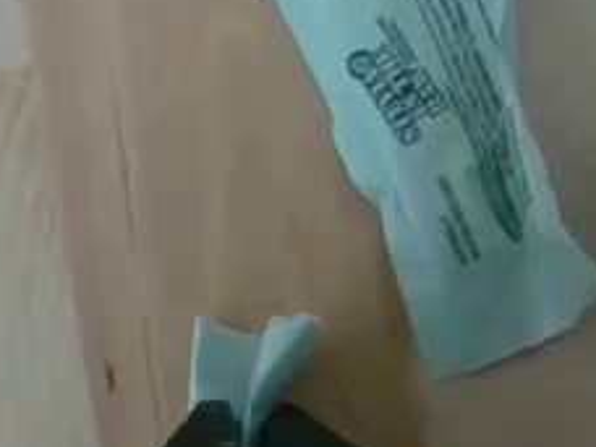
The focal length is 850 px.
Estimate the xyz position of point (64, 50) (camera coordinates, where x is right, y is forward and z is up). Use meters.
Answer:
(-0.032, 0.115, 0.024)

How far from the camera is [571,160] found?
0.355 feet

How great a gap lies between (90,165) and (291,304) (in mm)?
33

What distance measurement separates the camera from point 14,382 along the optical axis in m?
0.113

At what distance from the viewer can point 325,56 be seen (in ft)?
0.358

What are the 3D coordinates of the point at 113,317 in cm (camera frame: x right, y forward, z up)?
(-2.5, 11.3, -1.3)

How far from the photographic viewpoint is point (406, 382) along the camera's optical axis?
0.109 m

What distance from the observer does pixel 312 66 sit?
109mm

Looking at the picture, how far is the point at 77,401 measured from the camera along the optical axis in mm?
113

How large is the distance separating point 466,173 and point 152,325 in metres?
0.044

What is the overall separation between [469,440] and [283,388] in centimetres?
2.4

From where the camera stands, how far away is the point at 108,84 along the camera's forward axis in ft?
0.374

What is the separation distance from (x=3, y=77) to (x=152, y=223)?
30 millimetres

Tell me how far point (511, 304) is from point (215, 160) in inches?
1.62

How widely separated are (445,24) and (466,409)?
0.047 metres

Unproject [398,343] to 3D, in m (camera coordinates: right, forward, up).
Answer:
(0.012, 0.109, -0.015)

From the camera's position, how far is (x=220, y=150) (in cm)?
11.2

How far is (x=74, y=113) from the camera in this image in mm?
114
